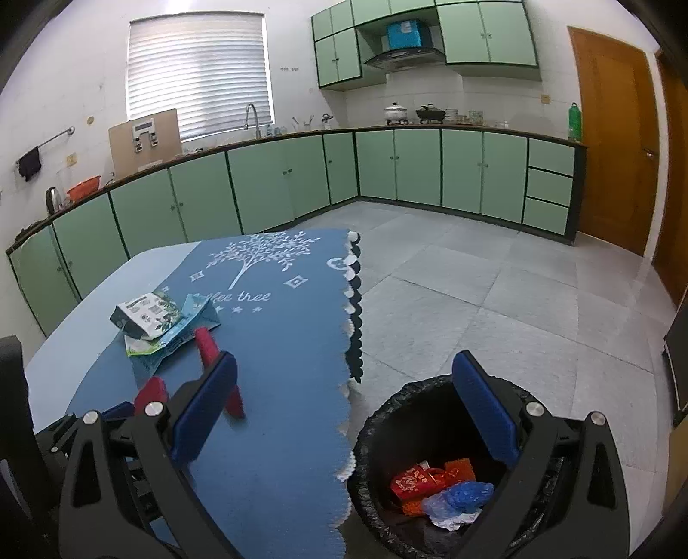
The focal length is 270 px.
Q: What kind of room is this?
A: A kitchen
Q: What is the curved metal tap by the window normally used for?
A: Running water
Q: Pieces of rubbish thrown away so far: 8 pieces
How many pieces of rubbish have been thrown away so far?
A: 8 pieces
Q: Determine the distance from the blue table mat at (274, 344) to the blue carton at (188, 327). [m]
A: around 0.10 m
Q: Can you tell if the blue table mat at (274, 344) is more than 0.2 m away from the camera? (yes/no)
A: yes
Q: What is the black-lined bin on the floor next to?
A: The table with the blue cloth
